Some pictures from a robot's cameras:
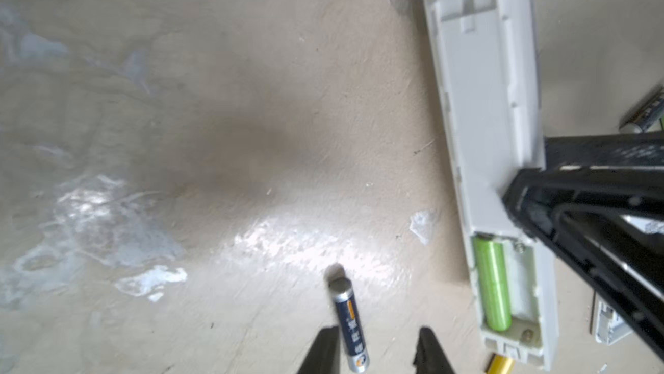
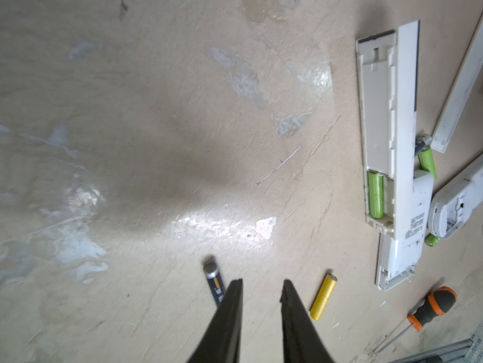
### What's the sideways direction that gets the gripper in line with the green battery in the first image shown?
right

